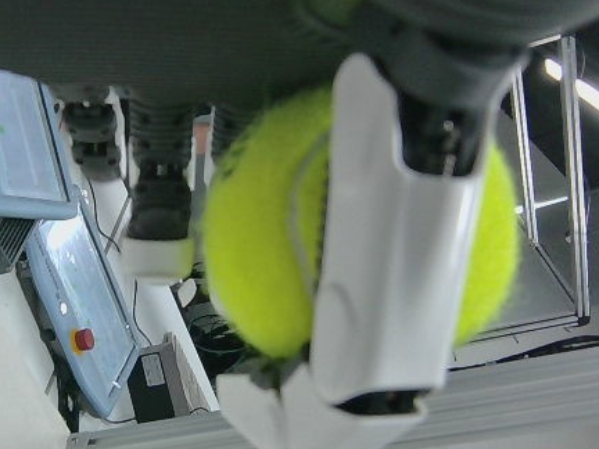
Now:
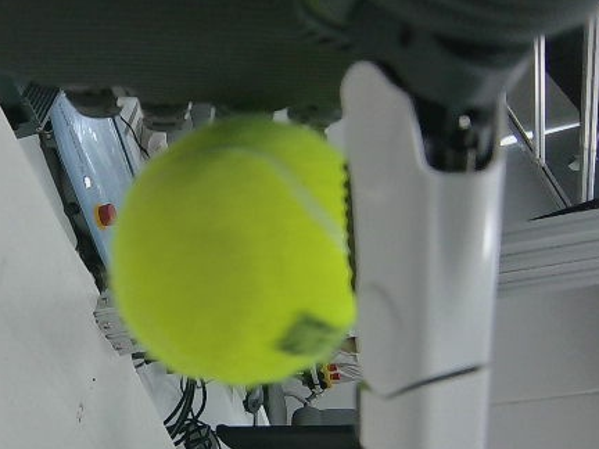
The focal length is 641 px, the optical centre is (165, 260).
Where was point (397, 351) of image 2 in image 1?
on the gripper
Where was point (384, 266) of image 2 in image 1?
on the gripper
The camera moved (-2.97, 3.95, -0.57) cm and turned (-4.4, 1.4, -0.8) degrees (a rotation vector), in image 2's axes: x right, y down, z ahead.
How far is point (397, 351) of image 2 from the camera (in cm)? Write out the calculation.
Same point in image 1: it moves with the camera, so can't triangulate
Depth ~ 9.7 cm
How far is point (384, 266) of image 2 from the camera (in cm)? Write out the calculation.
Same point in image 1: it moves with the camera, so can't triangulate
Depth ~ 9.2 cm
